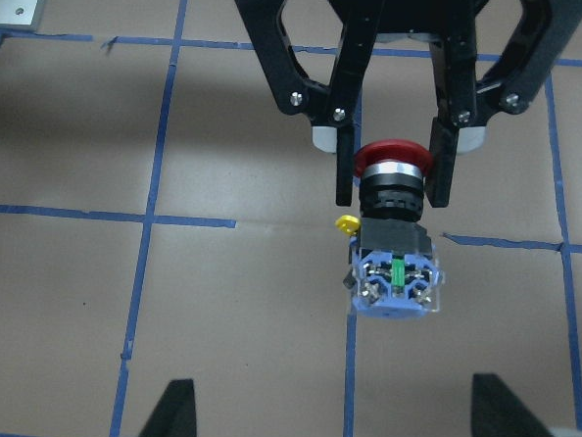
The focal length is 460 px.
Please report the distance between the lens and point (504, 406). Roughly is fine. 5 inches
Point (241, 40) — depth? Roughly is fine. 24 inches
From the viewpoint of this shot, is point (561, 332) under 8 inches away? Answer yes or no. no
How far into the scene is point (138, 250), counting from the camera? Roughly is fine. 21 inches
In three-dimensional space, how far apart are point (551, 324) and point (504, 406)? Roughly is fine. 17 inches
